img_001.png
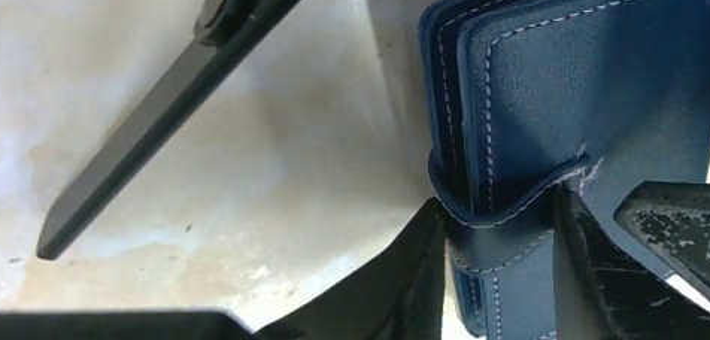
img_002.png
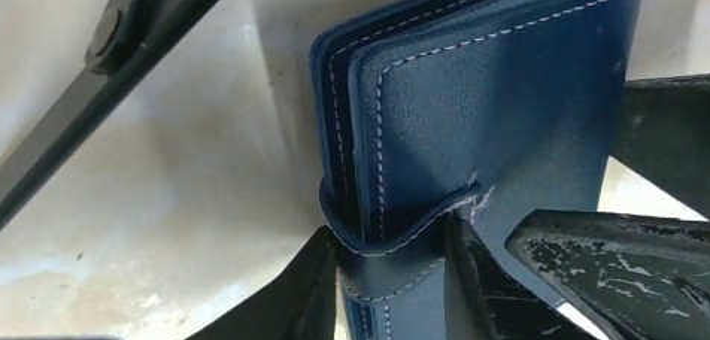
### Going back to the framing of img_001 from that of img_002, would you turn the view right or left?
left

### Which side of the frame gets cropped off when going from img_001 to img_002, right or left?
left

